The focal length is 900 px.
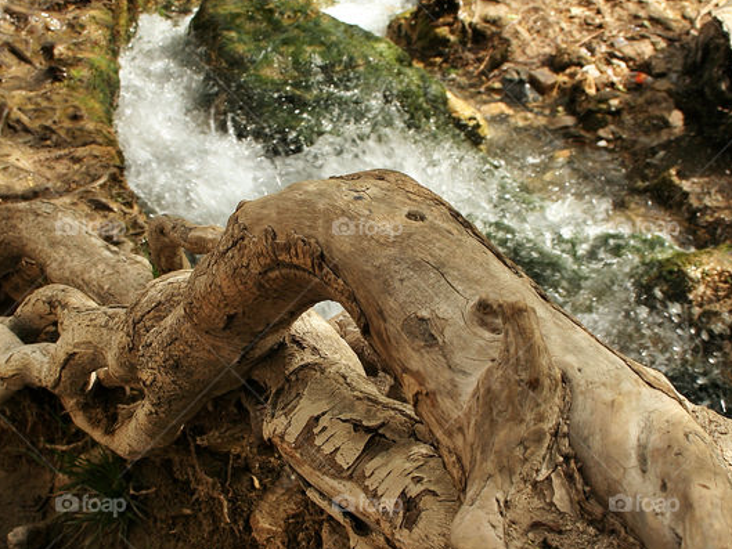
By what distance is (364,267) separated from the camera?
244cm

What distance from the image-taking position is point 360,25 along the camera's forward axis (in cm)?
840

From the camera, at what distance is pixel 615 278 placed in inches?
211

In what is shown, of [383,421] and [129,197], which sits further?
[129,197]

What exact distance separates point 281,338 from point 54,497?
4.43ft

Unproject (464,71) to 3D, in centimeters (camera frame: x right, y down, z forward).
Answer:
(82, -171, 757)

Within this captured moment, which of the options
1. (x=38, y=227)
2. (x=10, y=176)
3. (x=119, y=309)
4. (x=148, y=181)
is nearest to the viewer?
(x=119, y=309)

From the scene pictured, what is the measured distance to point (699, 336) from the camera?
490 cm

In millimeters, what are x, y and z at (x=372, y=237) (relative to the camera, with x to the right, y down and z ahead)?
(18, -104, 2494)

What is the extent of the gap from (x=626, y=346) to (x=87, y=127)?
3457 millimetres

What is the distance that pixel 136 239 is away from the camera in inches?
185

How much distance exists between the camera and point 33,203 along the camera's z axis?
4.17 meters

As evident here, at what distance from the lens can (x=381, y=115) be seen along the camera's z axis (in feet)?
21.6

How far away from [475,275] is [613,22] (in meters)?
5.74

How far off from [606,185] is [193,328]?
13.5ft

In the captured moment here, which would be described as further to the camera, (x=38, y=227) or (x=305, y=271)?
(x=38, y=227)

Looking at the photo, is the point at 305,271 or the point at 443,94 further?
the point at 443,94

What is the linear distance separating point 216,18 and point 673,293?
164 inches

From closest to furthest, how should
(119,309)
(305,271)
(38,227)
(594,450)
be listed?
(594,450), (305,271), (119,309), (38,227)

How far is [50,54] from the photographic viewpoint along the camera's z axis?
20.2ft

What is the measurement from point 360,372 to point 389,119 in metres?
3.86

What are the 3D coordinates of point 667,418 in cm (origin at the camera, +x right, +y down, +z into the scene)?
(71, 34, 215)

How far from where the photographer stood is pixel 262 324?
2868 millimetres
